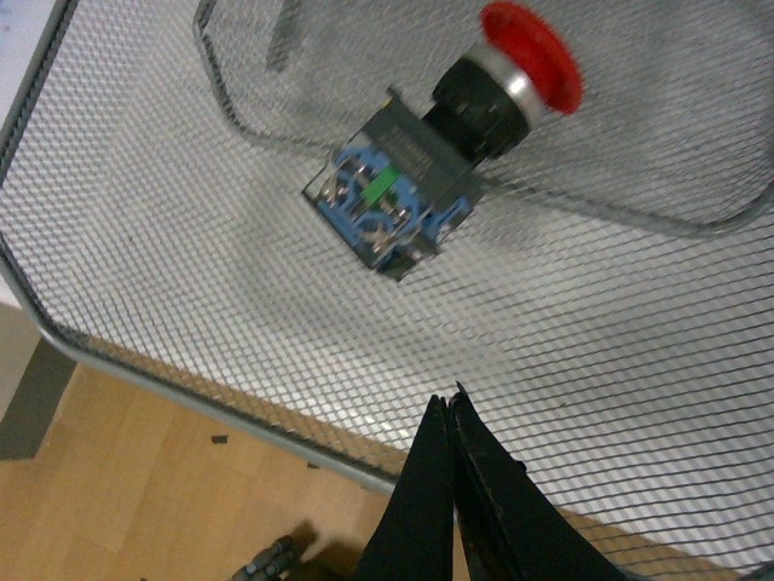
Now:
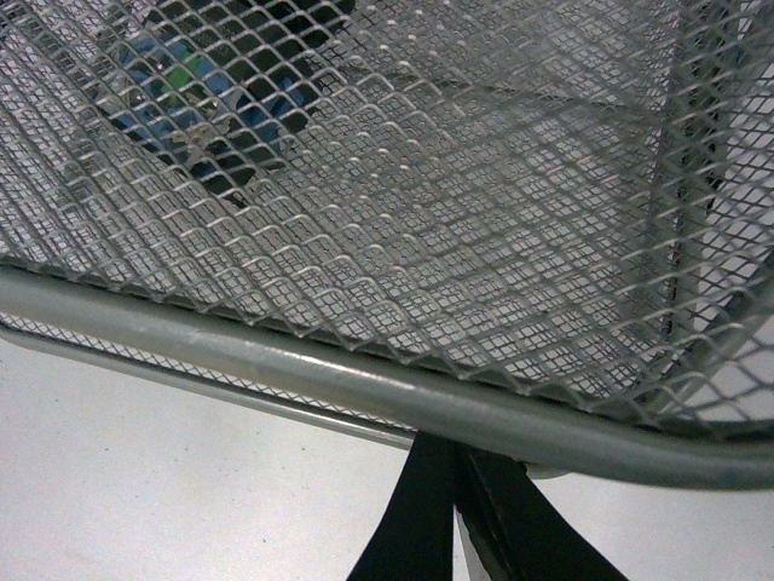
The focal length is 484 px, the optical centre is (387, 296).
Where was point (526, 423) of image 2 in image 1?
out of view
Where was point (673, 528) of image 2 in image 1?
out of view
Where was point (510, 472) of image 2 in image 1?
on the gripper
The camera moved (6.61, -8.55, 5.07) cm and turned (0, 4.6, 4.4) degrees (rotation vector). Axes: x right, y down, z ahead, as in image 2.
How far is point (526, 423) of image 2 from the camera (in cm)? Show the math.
Same point in image 1: out of view, so can't triangulate
Depth ≈ 7.2 cm
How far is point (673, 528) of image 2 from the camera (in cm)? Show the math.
Same point in image 1: out of view, so can't triangulate
Depth ≈ 15.9 cm
